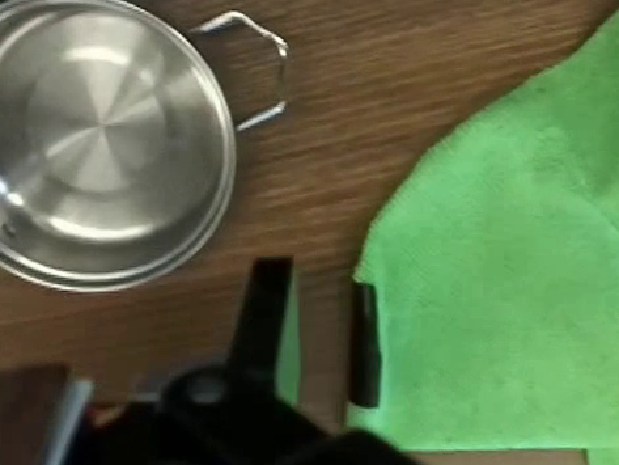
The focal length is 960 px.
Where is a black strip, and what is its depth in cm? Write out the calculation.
Position in the image: (364, 347)
Opposite edges: (365, 283), (365, 408)
Size in the image = 408 − 283 = 125 px
True size ≈ 4.6 cm
Depth = focal length × true size / size in the image = 960 × 4.6 / 125 = 35.3 cm
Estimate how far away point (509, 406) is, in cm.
36.2
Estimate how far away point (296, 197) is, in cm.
35.4
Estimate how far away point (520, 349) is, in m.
0.356
